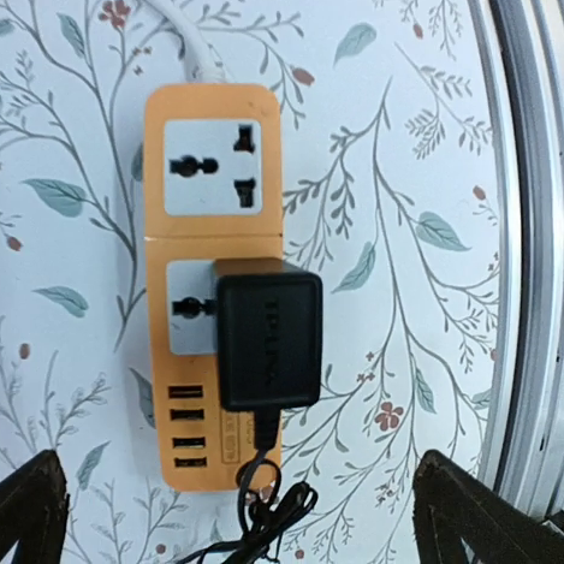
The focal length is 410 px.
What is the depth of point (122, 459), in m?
0.179
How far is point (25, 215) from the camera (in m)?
0.164
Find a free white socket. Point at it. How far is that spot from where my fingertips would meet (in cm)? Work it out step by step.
Where the fingertips would meet: pixel (239, 481), depth ~ 9.3 cm
Free white socket: pixel (202, 194), depth ~ 13.9 cm
Forward = object depth - fingertip depth = 13.9 - 9.3 = 4.6 cm
Right of the fingertips ~ -1.3 cm
Down from the fingertips ~ -7.8 cm
Total distance = sqrt(forward**2 + right**2 + down**2) = sqrt(4.6**2 + (-1.3)**2 + (-7.8)**2) = 9.1 cm
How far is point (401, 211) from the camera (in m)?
0.177
